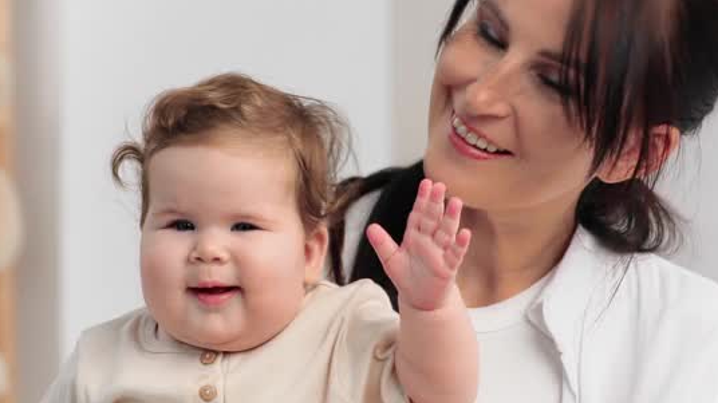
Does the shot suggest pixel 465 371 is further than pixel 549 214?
No

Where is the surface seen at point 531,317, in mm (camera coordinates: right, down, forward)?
(125, 85, 1228)

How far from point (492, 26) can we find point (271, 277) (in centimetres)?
25

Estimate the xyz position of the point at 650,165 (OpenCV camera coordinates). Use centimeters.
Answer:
(21, -3, 120)

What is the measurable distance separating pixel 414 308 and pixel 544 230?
32 centimetres

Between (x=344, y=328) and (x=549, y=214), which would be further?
(x=549, y=214)

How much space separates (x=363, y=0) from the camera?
3.54 m

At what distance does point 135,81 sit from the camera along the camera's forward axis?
303 centimetres

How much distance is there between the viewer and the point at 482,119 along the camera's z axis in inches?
44.8

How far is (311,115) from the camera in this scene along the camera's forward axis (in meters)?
1.12

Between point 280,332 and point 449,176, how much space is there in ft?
0.54

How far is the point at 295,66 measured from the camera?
11.1 feet

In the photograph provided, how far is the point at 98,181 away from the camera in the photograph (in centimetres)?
295

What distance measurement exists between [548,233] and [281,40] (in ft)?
6.91

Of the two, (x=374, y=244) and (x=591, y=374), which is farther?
(x=591, y=374)

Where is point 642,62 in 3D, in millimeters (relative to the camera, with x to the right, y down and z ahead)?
(191, -94, 1132)

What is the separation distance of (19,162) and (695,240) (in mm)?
1564

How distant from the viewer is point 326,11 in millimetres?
3452

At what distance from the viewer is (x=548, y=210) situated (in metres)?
1.27

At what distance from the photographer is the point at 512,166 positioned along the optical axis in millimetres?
1148

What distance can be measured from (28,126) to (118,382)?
1.93m
